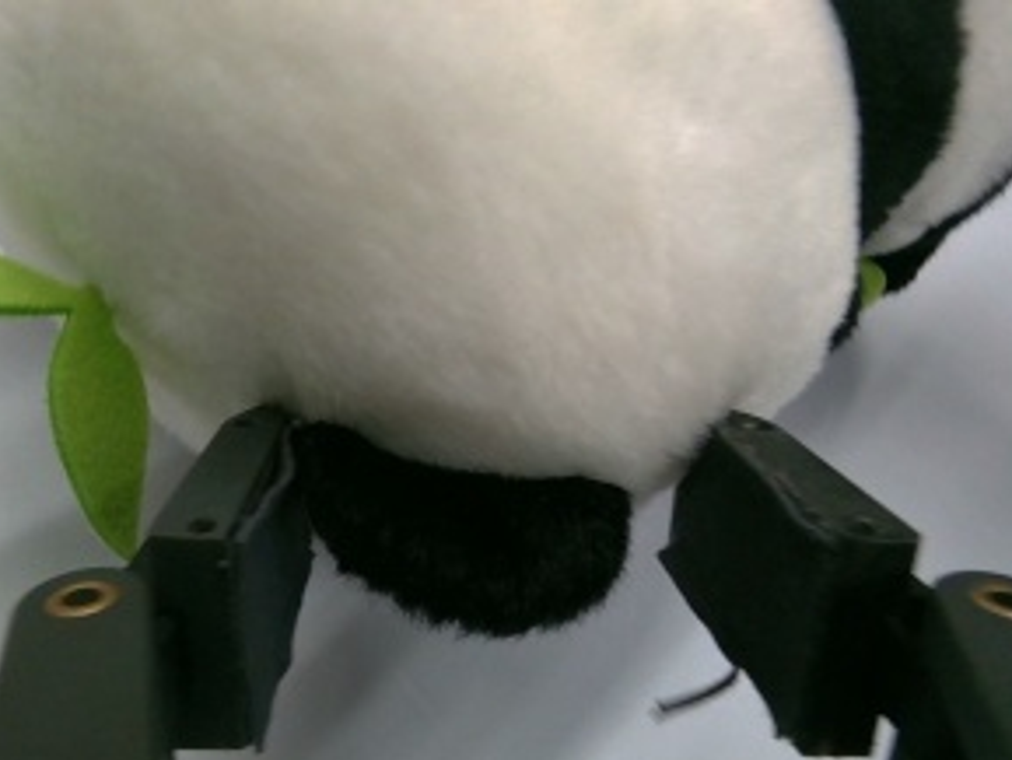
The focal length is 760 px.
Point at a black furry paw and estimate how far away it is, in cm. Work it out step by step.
Location: (491, 551)
Edge pixels: (308, 509), (617, 574)
Apparent span = √((617 − 308)² + (574 − 509)²) = 316 px
Actual span ≈ 4.0 cm
Distance from the camera = focal length × actual span / apparent span = 760 × 4.0 / 316 = 9.6 cm
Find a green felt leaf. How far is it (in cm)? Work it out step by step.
Location: (99, 404)
Edge pixels: (98, 295), (98, 534)
Apparent span = 534 − 295 = 239 px
Actual span ≈ 3.2 cm
Distance from the camera = focal length × actual span / apparent span = 760 × 3.2 / 239 = 10.2 cm
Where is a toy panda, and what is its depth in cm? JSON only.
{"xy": [481, 225], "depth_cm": 8.7}
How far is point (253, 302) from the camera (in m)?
0.10
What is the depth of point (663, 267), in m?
0.09
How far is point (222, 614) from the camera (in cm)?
6.8
